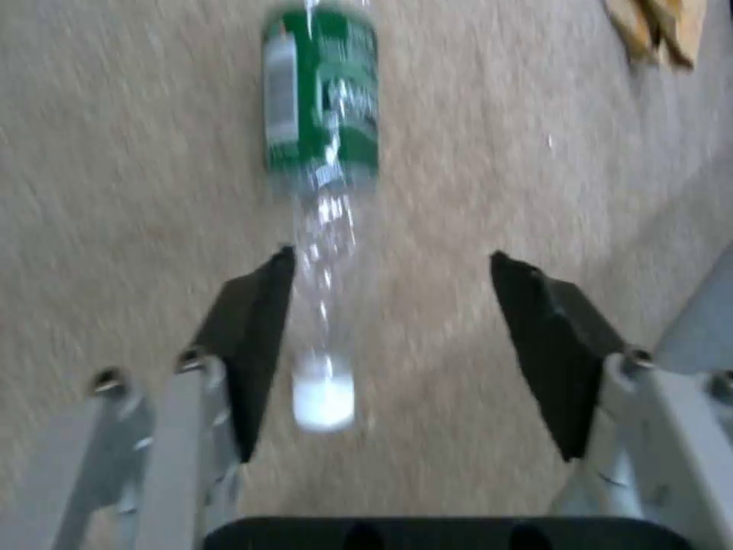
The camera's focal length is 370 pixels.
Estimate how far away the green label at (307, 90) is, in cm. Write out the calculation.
Actual size ≈ 5.3 cm
Edge pixels: (264, 90), (377, 90)
Size in the image = 377 - 264 = 113 px
Depth = focal length * actual size / size in the image = 370 * 5.3 / 113 = 17.4 cm
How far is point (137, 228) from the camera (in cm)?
17.0
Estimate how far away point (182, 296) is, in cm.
17.9
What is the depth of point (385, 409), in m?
0.24
